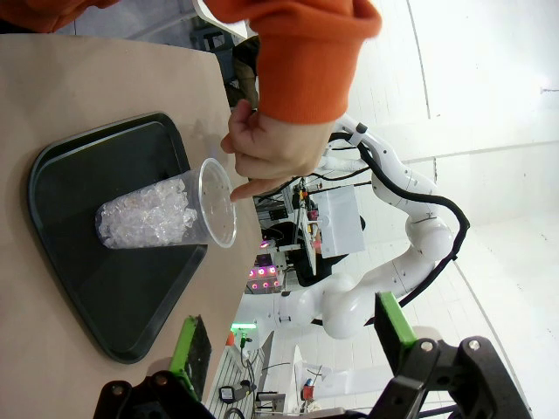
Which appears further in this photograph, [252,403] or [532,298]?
[532,298]

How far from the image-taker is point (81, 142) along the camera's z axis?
11.64 inches

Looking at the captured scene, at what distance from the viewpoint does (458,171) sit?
3.87 meters

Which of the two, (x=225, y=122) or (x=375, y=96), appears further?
(x=375, y=96)

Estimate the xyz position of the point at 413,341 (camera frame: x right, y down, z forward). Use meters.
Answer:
(0.046, 0.042, 0.103)

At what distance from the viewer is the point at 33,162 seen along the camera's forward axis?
221 millimetres

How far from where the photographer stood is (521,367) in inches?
81.18

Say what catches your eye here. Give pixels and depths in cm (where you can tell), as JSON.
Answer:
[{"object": "black tray", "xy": [131, 287], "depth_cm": 36.9}, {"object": "clear plastic iced cup", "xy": [161, 215]}]

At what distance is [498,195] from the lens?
3.89 m

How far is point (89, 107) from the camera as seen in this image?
312mm

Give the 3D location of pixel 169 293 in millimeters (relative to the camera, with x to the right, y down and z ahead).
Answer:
(-179, 103, 455)

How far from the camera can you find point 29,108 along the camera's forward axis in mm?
220

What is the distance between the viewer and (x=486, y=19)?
2798mm

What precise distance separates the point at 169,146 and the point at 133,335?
1.035ft

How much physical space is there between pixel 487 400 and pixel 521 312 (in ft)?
11.77

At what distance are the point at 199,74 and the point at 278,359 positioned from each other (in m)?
3.05

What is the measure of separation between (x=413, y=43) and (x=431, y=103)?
2.660 ft

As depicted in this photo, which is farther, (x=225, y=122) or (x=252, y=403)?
(x=252, y=403)
